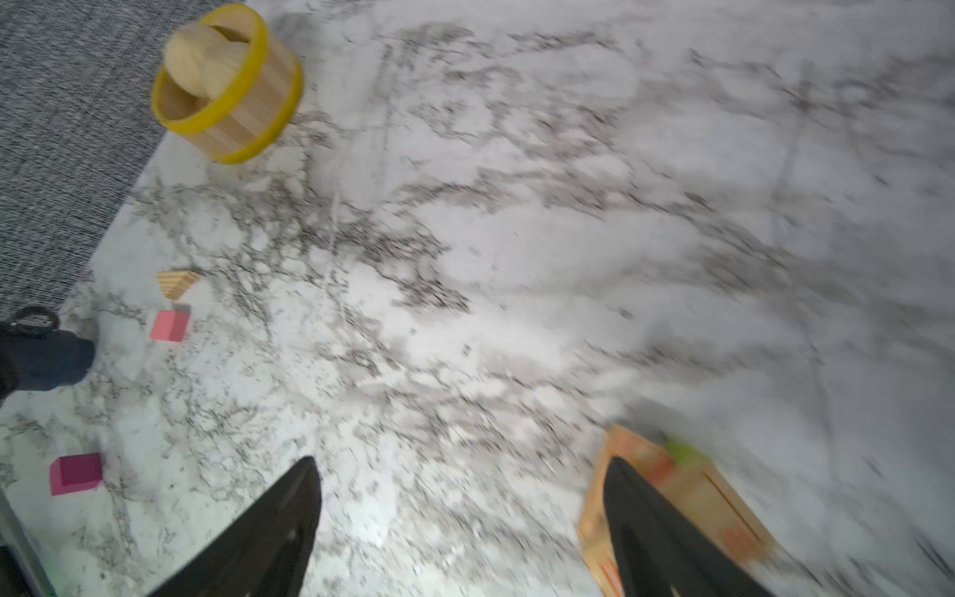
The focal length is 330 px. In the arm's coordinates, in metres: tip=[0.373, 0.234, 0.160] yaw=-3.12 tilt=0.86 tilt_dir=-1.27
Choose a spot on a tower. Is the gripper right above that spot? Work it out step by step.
Tower: at (713, 491)
Going straight down, the gripper lands at: (527, 442)
Gap right in the picture ≈ 0.079 m
Gap up in the picture ≈ -0.010 m
Picture right, in the arm's axes = (cos(yaw), sin(yaw)) = (cos(-3.12), sin(-3.12)) = (-1.000, -0.022)
Picture up, in the arm's axes = (-sin(yaw), cos(yaw)) = (0.022, -1.000)
Move = gap right × picture right + gap up × picture up = 0.079 × (-1.000, -0.022) + (-0.010) × (0.022, -1.000) = (-0.079, 0.008) m
Target = tip + move = (0.373, 0.234) + (-0.079, 0.008) = (0.294, 0.242) m
Length of the move = √((-0.079)² + 0.008²) = 0.079 m
Lined up (within 0.02 m)? 0.079 ≥ 0.02, so no
